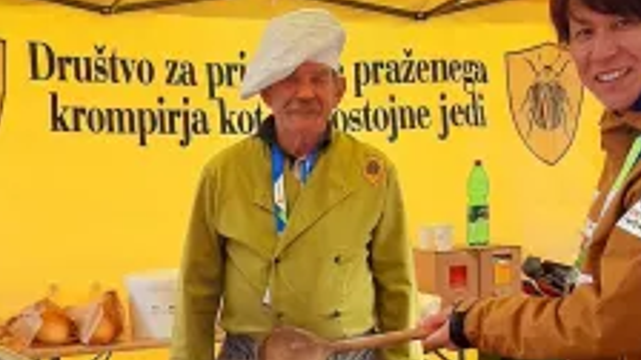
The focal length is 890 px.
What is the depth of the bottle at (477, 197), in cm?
348.0
